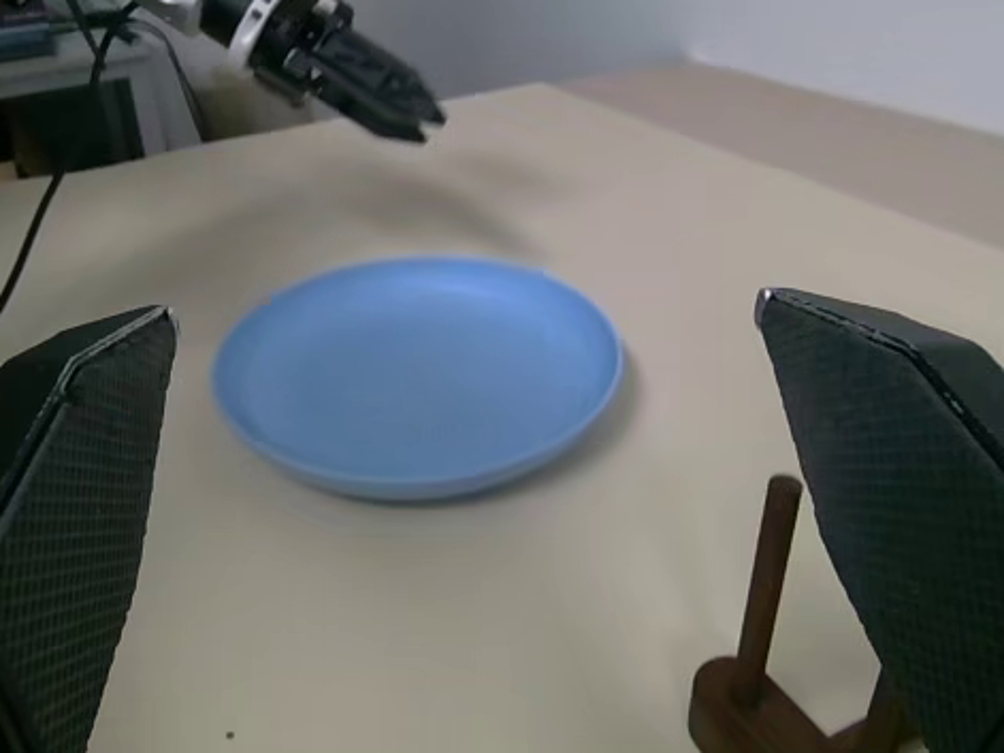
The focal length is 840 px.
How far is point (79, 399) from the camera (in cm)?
7.3
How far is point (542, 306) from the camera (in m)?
0.432
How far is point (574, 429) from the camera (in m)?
0.333
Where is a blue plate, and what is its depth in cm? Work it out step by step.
Position in the image: (433, 376)
Edges: (214, 379), (619, 379)
Span in the image = 619 - 214 = 405 px
Physical span: about 18.3 cm
Distance = focal length * physical span / span in the image = 840 * 18.3 / 405 = 38.0 cm
